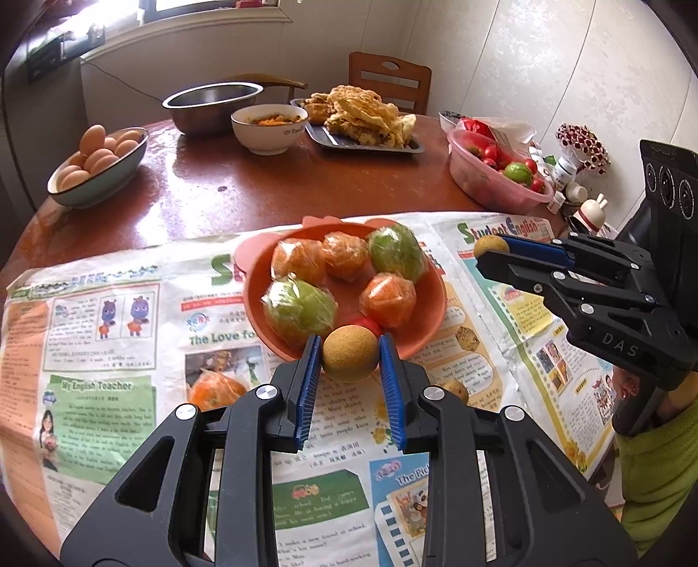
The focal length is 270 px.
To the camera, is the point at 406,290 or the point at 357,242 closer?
the point at 406,290

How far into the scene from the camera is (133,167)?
258mm

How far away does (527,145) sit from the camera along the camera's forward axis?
1.323 ft

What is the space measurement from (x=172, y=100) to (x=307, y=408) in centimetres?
55.2

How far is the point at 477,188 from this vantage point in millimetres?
360

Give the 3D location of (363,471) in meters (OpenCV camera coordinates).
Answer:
(0.009, 0.122, 0.140)

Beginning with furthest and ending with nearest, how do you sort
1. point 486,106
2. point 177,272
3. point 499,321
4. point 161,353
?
point 486,106, point 499,321, point 177,272, point 161,353

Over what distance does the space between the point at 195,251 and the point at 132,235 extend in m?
0.098

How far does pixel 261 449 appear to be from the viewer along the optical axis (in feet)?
0.183

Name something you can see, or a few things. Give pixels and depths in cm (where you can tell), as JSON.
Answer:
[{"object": "newspaper", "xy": [109, 349]}, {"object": "tabletop", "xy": [262, 192], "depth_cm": 29.4}, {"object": "orange plate", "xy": [430, 314], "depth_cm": 20.4}, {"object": "round brown longan", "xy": [350, 354], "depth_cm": 11.1}]

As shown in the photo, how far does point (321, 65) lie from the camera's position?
93.6 cm

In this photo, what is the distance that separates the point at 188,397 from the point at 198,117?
0.400 meters

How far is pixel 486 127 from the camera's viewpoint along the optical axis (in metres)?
0.423

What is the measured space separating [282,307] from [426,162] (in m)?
0.402

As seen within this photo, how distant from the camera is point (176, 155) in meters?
0.329

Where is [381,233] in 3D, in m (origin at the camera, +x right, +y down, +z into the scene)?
(0.026, -0.037, 0.214)

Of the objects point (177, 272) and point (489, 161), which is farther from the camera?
point (489, 161)

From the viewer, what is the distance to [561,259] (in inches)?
5.12
